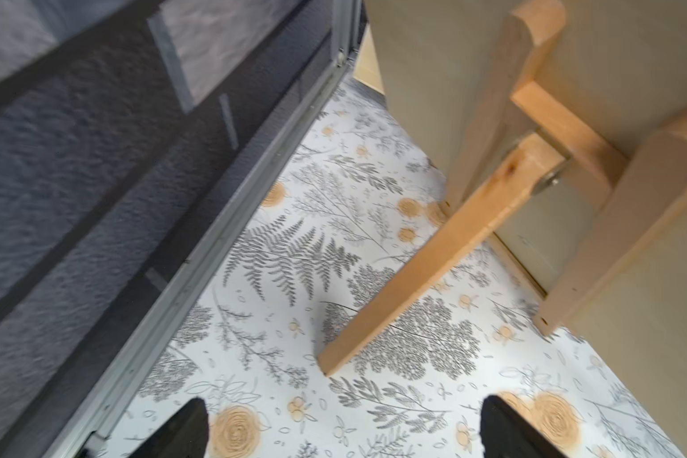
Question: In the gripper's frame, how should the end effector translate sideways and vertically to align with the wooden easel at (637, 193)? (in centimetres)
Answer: 11.2 cm to the right; 5.1 cm up

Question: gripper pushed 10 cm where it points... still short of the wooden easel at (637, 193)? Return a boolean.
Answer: False

